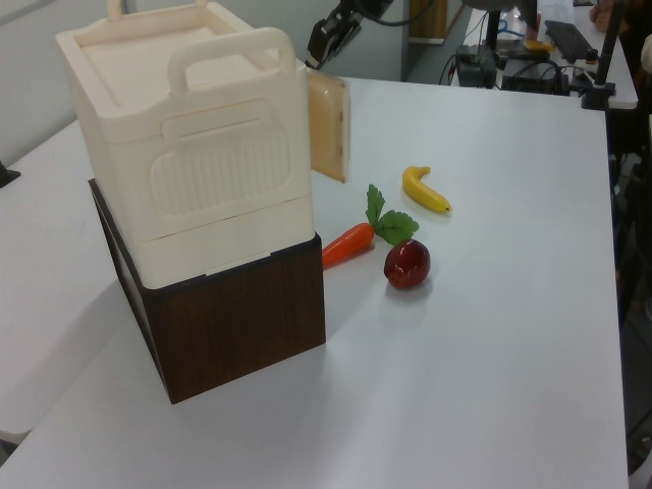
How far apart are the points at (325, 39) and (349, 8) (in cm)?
5.0
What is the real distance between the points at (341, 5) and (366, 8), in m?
0.033
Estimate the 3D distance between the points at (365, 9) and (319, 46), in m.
0.077
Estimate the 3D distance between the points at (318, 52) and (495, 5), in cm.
25.1
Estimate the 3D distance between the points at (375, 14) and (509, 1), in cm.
18.3
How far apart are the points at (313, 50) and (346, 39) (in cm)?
5.3
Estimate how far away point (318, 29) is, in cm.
81.7
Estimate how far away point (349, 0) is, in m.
0.809
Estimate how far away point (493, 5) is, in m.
0.718
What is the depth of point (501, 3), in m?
0.715
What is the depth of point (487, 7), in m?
0.724
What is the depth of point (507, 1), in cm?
71.4
